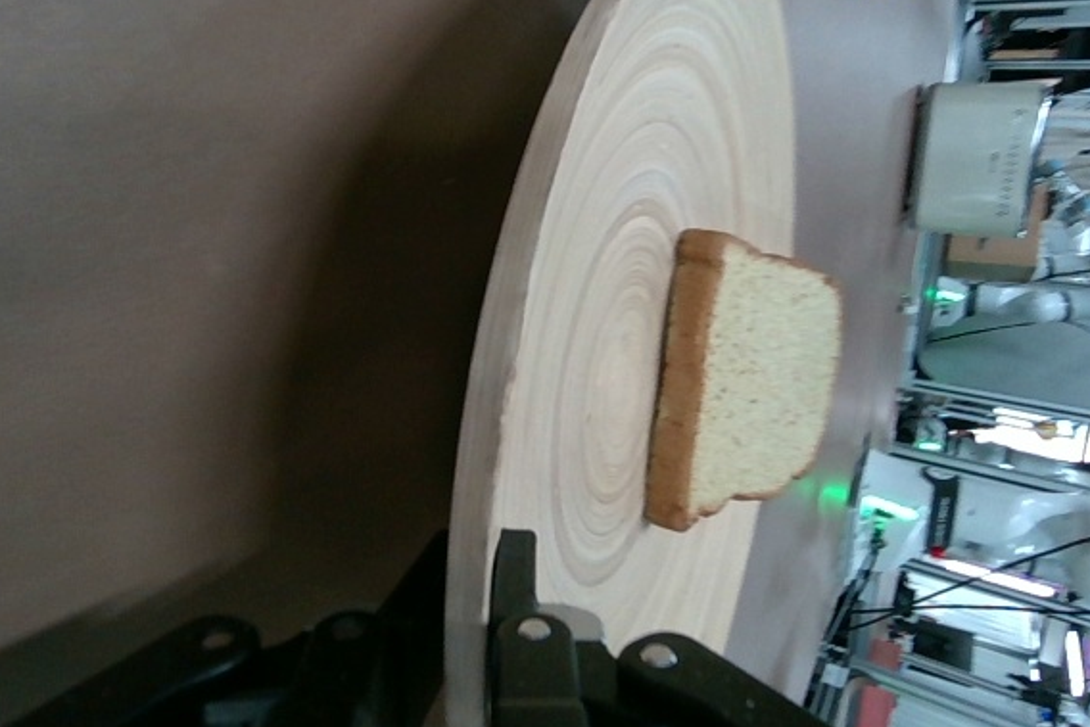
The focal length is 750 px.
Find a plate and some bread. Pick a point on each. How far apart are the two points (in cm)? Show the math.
Plate: pixel (670, 112), depth ≈ 22.5 cm
Bread: pixel (745, 380), depth ≈ 28.1 cm
Difference in the image plane ≈ 9.6 cm
Depth difference = 28.1 - 22.5 = 5.6 cm
Distance = sqrt(difference in the image plane^2 + depth difference^2) = sqrt(9.6^2 + 5.6^2) = 11.1 cm
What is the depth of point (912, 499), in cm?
116.9
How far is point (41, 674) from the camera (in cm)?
11.6
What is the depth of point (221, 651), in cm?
10.8
